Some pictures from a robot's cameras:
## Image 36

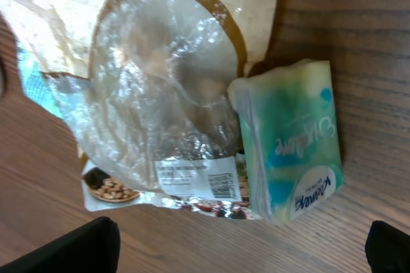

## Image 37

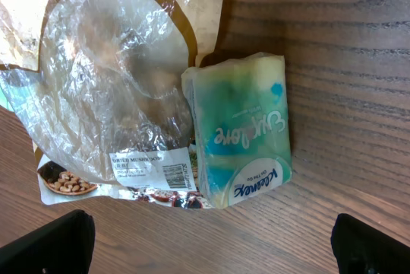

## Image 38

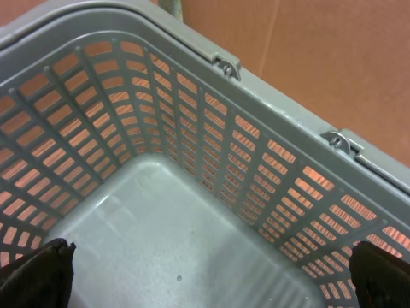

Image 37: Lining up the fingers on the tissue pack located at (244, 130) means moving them 18 mm to the right and 21 mm up.
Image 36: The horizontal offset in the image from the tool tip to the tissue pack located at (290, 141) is 25 mm to the right.
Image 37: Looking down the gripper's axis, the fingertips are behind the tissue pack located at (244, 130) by 41 mm.
